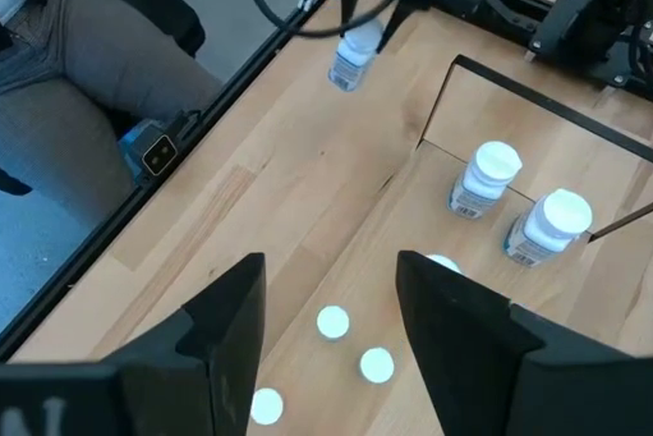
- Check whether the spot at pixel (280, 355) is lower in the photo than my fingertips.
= yes
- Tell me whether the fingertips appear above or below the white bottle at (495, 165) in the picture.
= below
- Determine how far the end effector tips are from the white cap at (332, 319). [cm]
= 24.8
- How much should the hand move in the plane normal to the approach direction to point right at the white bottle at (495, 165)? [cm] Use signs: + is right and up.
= (16.5, -3.9)
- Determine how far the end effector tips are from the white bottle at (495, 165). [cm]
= 30.9
